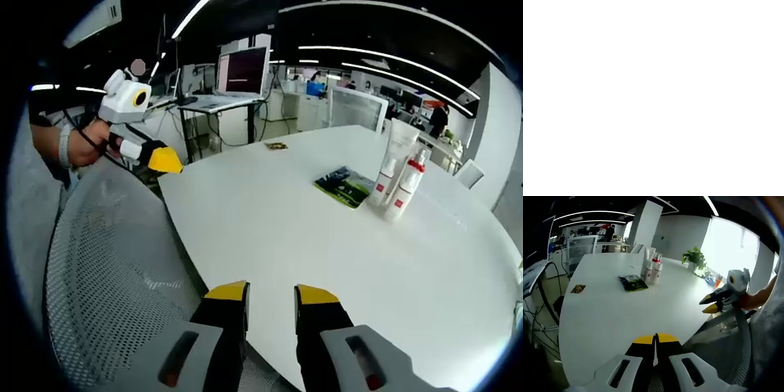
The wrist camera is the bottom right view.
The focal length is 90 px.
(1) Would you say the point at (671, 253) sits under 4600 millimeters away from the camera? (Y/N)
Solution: Y
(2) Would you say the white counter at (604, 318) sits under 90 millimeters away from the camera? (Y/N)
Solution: N
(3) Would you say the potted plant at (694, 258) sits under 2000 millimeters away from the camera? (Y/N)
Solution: Y
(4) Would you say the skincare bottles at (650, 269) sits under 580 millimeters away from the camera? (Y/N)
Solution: Y
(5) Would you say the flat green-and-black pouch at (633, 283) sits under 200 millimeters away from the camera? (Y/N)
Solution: N
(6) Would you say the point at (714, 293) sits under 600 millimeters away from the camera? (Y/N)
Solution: Y
